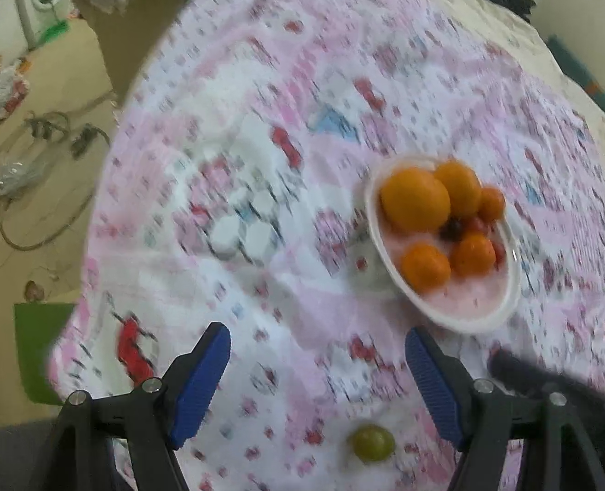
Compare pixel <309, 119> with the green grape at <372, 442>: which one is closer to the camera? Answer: green grape at <372, 442>
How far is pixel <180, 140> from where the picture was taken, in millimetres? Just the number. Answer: 237
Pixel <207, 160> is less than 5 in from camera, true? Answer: No.
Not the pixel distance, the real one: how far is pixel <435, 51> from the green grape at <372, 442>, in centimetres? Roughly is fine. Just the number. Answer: 57
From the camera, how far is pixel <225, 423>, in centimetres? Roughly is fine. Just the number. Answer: 15
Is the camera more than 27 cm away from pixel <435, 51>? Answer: Yes.
